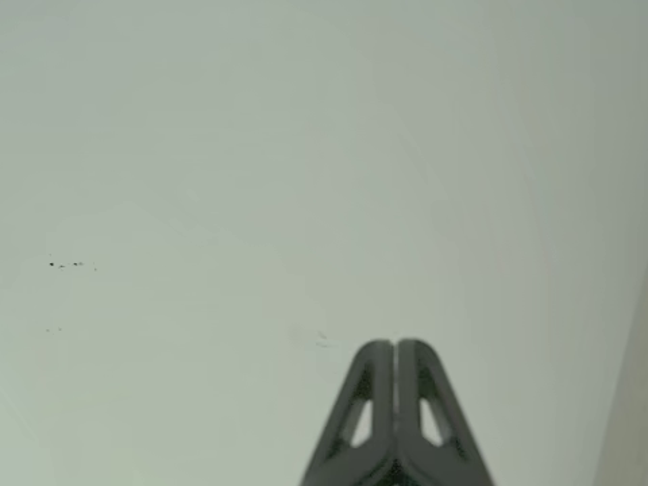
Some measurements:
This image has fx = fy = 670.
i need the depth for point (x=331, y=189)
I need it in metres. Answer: About 0.558 m.
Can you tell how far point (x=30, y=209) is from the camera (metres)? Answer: Point (x=30, y=209) sits about 0.586 m away.
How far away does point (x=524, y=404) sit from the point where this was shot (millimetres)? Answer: I'd estimate 613 mm.
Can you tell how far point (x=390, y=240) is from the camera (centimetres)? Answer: I'd estimate 56.8 cm.
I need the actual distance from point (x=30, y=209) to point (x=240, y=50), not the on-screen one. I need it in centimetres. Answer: My estimate is 22.6 cm.
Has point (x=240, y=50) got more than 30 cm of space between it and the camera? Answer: Yes
